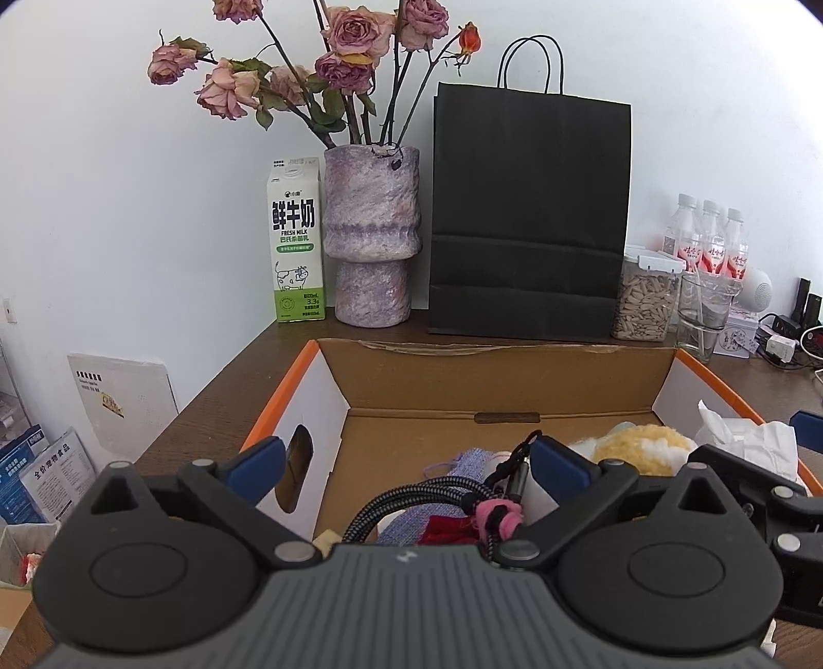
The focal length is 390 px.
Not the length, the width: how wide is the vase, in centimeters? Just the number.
12.5
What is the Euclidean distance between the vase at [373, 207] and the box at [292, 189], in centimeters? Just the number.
12.4
